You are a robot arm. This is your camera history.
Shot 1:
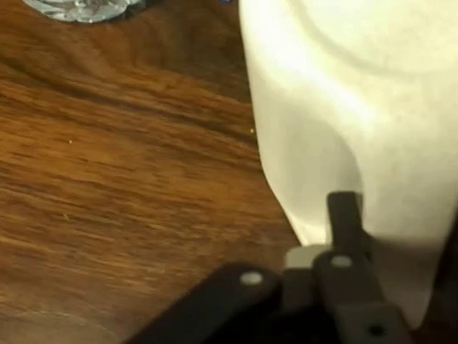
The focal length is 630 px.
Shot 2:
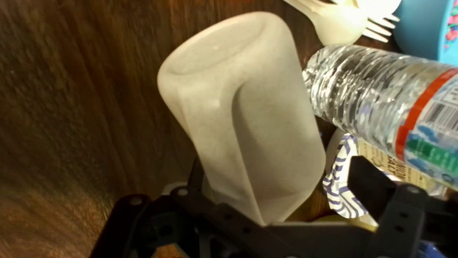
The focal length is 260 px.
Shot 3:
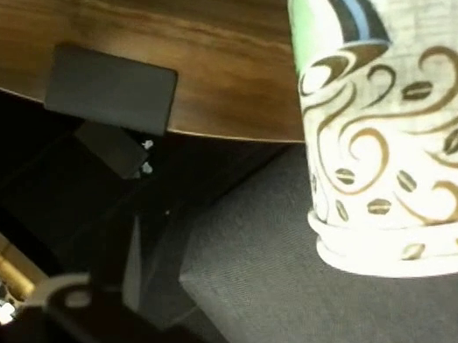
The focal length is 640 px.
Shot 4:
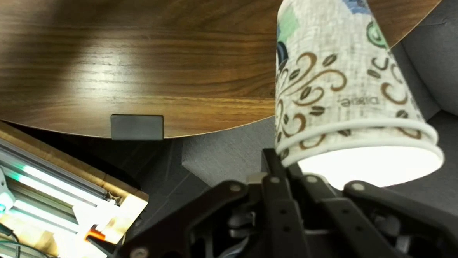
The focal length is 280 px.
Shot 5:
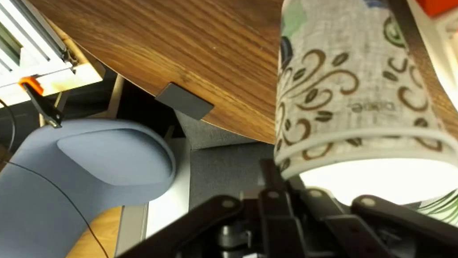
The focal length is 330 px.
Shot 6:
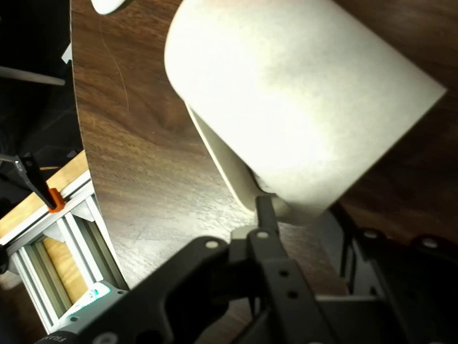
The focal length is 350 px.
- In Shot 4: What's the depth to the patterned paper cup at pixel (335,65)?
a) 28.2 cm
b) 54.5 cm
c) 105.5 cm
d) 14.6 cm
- d
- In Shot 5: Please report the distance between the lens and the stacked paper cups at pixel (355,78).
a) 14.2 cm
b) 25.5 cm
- a
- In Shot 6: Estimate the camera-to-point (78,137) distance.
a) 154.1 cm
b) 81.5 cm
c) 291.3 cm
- a
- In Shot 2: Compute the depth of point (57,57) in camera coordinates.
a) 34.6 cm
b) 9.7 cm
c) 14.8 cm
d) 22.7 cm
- c
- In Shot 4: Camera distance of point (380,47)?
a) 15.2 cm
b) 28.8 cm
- a
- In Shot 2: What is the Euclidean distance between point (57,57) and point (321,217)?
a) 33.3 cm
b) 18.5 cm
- a
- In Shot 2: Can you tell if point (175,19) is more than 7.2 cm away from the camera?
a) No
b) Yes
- b
